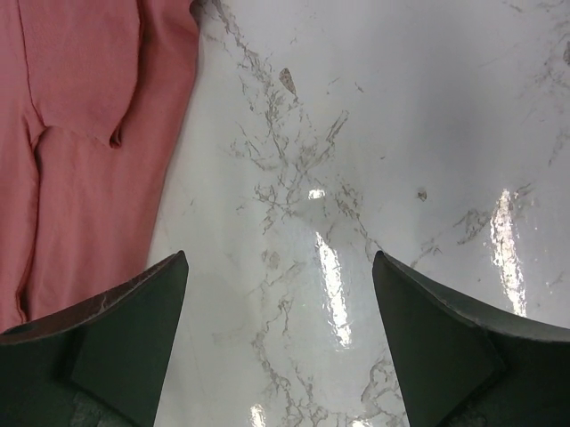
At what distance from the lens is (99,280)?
0.284m

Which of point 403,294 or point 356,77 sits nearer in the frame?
point 403,294

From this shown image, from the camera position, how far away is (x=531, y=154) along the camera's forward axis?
0.153 m

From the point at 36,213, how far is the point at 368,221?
30.0 centimetres

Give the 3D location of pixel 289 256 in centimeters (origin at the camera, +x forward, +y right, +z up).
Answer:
(21.3, 0.3, -2.6)

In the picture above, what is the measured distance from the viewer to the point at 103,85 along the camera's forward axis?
231 millimetres

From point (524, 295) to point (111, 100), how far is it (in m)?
0.263

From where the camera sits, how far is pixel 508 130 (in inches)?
6.08

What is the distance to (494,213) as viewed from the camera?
163 mm

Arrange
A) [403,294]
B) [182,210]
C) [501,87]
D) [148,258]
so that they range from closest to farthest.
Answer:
[403,294] → [501,87] → [182,210] → [148,258]

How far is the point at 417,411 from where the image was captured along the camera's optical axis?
0.103 meters

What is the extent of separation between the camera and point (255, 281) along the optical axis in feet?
0.744

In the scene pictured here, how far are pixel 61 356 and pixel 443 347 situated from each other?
8.5 centimetres

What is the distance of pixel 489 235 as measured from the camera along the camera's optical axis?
165mm

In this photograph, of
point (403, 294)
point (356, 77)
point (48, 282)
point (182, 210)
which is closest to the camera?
point (403, 294)

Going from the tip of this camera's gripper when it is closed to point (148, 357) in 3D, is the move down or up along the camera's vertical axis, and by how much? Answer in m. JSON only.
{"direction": "down", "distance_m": 0.024}

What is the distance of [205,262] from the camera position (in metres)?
0.241

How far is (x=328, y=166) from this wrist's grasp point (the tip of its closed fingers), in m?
0.069

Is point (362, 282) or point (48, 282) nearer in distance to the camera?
point (362, 282)

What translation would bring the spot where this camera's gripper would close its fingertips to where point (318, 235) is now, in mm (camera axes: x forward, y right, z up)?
(53, 22, 9)

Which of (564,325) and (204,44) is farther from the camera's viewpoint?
(204,44)

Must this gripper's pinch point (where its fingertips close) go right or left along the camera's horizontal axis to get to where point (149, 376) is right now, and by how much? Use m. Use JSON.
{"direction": "left", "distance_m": 0.040}

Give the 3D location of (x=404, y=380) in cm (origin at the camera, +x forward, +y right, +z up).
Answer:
(11.3, 4.0, -5.5)

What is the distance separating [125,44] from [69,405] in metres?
0.212

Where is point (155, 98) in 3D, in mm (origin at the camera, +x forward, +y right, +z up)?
(218, -81, 73)

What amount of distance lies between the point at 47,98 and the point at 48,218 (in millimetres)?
107

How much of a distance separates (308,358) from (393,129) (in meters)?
0.147
